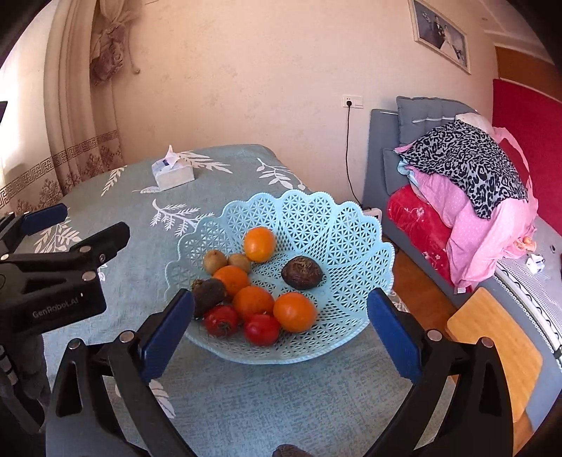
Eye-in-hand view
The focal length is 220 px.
Any idea how wide the dark brown fruit located at (301, 272) is?
(A) 1.5 in
(B) 3.0 in
Answer:
(A) 1.5 in
